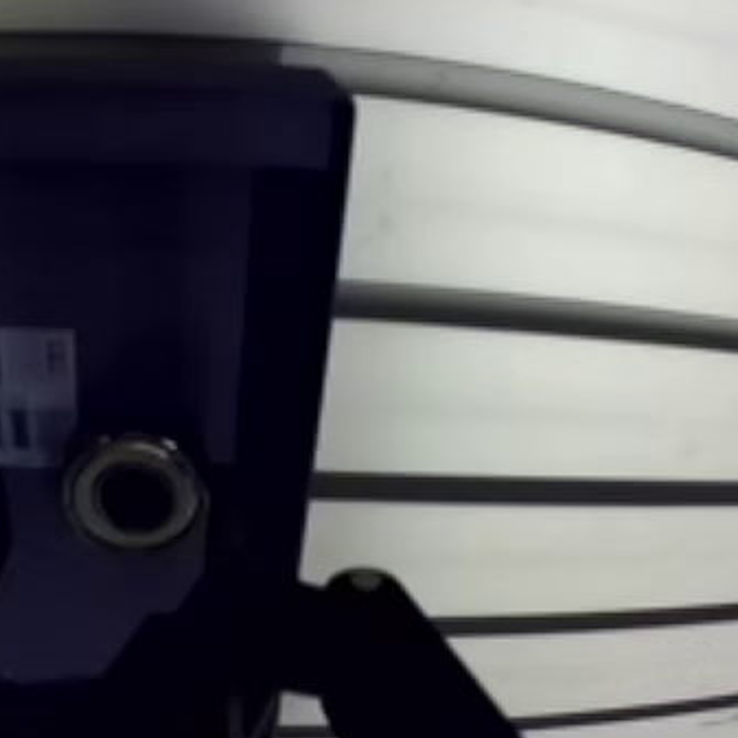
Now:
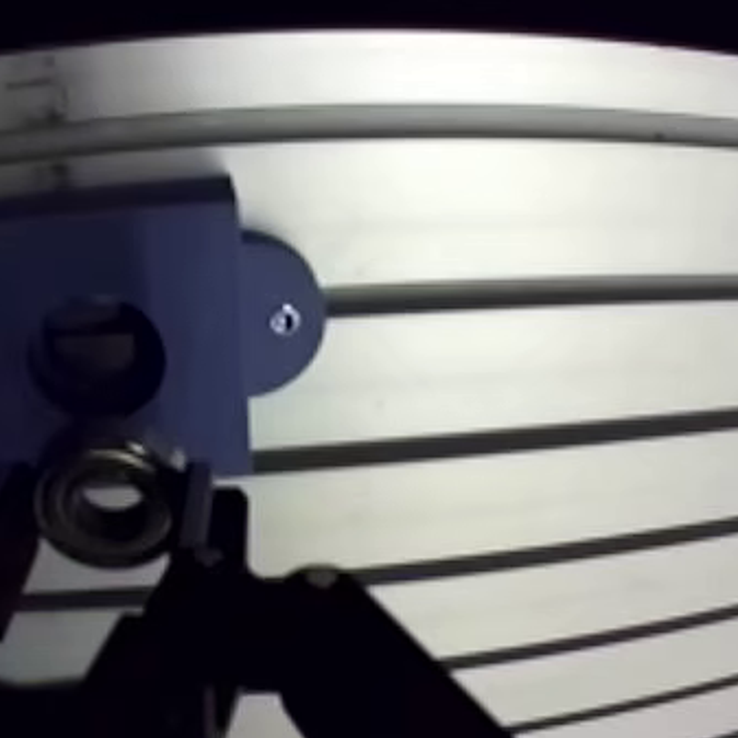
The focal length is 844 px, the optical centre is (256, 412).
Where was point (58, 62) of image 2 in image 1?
out of view
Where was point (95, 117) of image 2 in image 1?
out of view
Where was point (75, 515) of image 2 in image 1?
moved
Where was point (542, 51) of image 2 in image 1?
out of view
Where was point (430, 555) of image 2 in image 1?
out of view
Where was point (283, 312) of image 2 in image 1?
out of view
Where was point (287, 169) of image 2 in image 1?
out of view
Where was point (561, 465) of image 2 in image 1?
out of view
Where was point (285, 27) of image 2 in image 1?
out of view
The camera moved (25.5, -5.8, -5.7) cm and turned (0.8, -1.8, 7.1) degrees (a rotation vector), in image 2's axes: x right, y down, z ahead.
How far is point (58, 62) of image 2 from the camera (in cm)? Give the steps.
Same point in image 1: out of view, so can't triangulate
Estimated depth ≈ 19.0 cm
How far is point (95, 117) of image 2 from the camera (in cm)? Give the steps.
Same point in image 1: out of view, so can't triangulate
Estimated depth ≈ 19.7 cm
